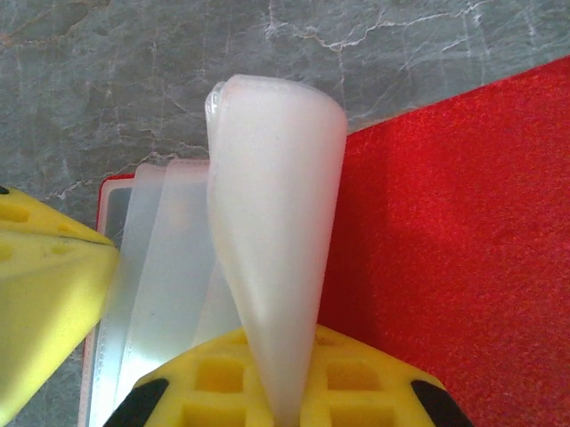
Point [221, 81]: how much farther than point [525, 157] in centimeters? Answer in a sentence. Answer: Along the optical axis, point [221, 81] is offset behind point [525, 157] by 4.0 centimeters.
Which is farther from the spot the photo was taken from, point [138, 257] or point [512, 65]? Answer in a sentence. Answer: In terms of distance to the camera, between point [138, 257] and point [512, 65] the larger belongs to point [138, 257].
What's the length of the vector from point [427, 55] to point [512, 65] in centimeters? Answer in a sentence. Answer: A string stretched from point [427, 55] to point [512, 65] would measure 2.2 centimeters.
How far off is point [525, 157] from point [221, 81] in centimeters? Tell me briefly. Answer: The straight-line distance between point [221, 81] and point [525, 157] is 9.6 centimeters.
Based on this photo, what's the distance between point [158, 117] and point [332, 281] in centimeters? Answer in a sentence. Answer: The actual distance between point [158, 117] and point [332, 281] is close to 9.0 centimeters.
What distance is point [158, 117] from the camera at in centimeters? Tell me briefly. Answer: The range from the camera to point [158, 117] is 13.2 centimeters.
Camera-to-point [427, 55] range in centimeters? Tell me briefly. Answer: In camera coordinates, point [427, 55] has a depth of 9.9 centimeters.
